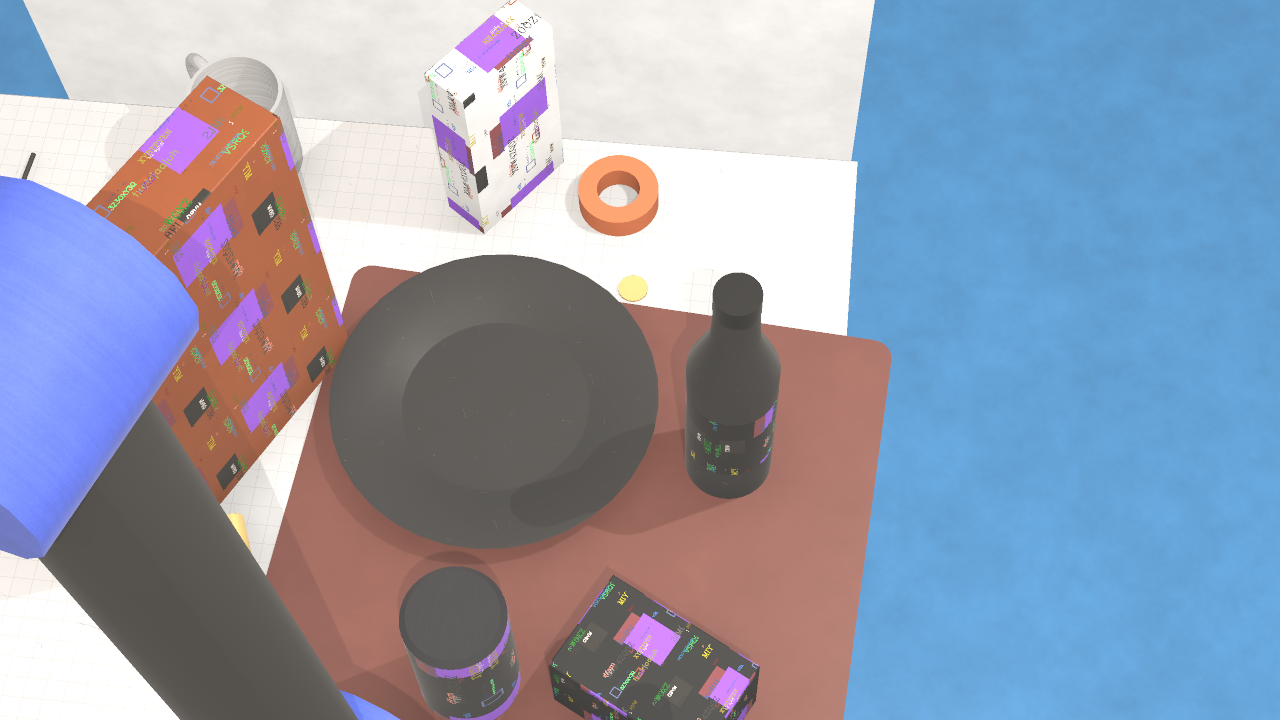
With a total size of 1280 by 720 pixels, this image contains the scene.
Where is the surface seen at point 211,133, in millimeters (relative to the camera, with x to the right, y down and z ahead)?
(-252, -133, 1129)

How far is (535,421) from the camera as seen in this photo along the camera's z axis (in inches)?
53.21

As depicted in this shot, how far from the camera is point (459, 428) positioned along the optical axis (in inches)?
53.14

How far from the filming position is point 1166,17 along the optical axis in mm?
2450

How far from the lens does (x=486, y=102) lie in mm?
1307

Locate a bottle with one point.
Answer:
[731,394]

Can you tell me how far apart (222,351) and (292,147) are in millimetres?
262

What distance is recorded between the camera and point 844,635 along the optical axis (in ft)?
4.195

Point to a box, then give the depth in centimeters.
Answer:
(648, 665), 119.7 centimeters

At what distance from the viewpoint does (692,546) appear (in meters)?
1.310

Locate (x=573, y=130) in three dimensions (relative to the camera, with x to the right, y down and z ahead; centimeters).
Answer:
(-6.4, -22.1, 184.8)

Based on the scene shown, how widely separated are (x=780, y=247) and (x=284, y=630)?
0.633m

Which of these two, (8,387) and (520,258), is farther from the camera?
(520,258)

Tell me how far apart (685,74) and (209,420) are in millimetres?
664

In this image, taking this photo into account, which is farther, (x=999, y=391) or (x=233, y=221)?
(x=999, y=391)

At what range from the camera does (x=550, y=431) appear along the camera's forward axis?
134.8cm

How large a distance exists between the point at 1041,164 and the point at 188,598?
68.20 inches

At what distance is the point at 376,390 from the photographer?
1358 mm
